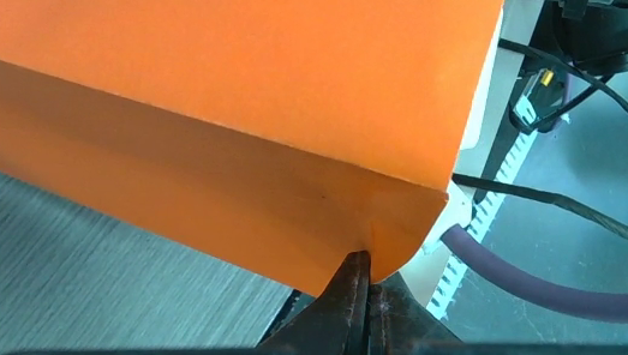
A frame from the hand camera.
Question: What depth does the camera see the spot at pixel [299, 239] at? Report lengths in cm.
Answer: Roughly 14.6 cm.

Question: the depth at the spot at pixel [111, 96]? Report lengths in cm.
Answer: Roughly 11.4 cm.

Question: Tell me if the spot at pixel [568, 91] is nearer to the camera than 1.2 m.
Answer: Yes.

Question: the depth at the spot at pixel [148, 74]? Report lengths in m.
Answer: Roughly 0.112 m.

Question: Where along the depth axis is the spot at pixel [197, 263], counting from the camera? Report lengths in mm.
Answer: Roughly 336 mm.

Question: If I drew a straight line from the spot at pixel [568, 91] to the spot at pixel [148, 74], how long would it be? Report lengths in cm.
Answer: Roughly 50.4 cm.

